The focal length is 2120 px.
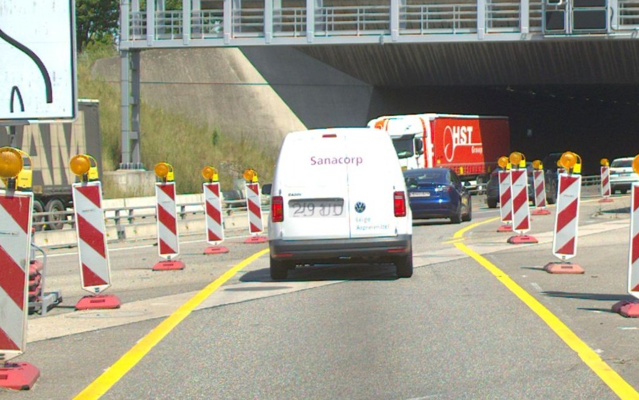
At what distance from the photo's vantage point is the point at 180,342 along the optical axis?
57.1 feet

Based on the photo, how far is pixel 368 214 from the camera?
24671mm

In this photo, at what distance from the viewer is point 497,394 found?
45.7 feet

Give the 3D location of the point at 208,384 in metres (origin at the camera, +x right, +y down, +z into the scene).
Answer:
(-0.76, 1.24, 14.50)

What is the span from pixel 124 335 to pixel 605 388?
5.17 m

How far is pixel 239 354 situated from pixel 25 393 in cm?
295

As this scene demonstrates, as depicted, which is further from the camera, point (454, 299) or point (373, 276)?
point (373, 276)

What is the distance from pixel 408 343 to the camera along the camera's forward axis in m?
17.6

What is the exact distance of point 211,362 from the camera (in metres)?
15.9

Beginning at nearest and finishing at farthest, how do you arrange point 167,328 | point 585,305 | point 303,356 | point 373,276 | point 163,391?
point 163,391, point 303,356, point 167,328, point 585,305, point 373,276

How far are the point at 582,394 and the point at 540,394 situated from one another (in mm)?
281

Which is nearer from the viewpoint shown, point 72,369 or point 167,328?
point 72,369

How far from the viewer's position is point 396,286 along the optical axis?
962 inches

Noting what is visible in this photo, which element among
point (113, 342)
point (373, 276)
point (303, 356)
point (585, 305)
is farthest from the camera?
point (373, 276)

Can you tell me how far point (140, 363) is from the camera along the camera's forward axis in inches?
618

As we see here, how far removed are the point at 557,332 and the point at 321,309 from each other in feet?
10.9

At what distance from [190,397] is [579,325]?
659cm

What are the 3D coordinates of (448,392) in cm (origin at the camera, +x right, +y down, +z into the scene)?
(85, 127, 1402)

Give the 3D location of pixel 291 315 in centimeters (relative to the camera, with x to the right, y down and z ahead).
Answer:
(-26, 110, 2025)

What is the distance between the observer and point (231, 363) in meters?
15.8

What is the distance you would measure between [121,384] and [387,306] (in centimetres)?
724

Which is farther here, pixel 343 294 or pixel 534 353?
pixel 343 294

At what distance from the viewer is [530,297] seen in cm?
2282
